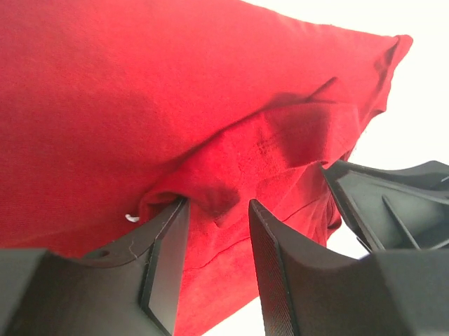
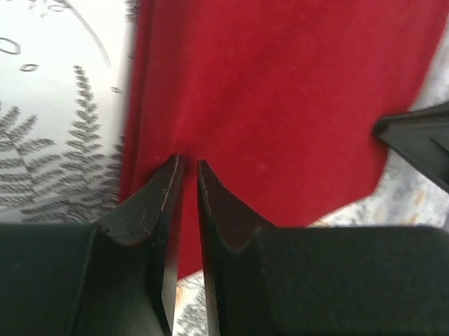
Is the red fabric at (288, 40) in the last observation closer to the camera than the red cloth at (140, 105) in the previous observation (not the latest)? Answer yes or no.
No.

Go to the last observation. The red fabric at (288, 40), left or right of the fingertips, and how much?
Right: 0.047 meters.

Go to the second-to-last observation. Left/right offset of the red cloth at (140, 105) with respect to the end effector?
Left: 0.030 meters.

